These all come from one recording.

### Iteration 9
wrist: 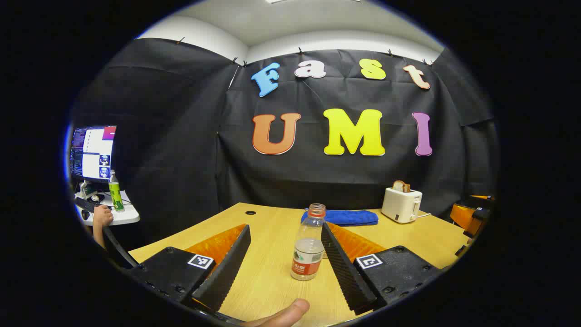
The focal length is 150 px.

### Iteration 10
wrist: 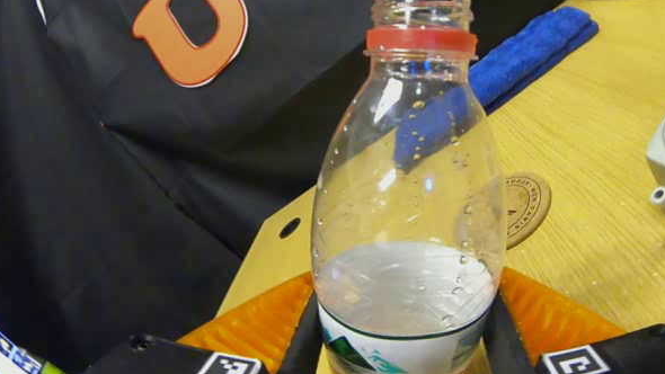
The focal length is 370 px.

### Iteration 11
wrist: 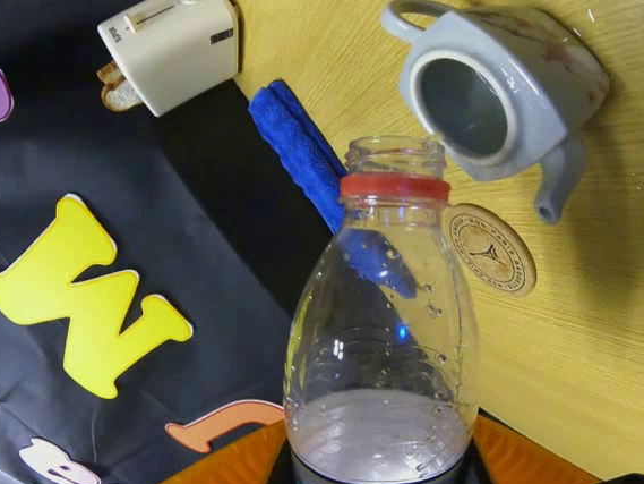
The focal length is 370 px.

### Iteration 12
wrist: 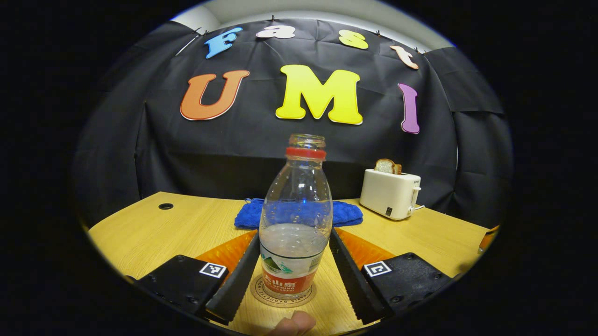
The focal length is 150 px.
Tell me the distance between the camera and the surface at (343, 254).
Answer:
94 millimetres.
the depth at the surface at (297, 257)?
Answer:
97 millimetres.
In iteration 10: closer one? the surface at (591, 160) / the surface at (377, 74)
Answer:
The surface at (377, 74).
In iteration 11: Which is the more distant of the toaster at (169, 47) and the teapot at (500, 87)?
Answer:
The toaster.
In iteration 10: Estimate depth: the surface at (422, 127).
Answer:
83 millimetres.
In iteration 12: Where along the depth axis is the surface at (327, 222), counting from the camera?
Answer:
108 millimetres.
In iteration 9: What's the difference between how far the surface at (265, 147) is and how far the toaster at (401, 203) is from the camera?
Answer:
328 millimetres.
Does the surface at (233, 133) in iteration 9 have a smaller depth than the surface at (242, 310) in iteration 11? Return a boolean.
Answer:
False
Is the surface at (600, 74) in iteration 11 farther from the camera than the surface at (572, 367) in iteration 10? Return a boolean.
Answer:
True
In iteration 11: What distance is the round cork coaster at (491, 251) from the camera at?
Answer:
333 millimetres.
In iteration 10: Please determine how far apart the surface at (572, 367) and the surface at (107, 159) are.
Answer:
860 millimetres.
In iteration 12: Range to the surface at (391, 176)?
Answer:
386 millimetres.
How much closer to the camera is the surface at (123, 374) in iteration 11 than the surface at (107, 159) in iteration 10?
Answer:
112 millimetres.
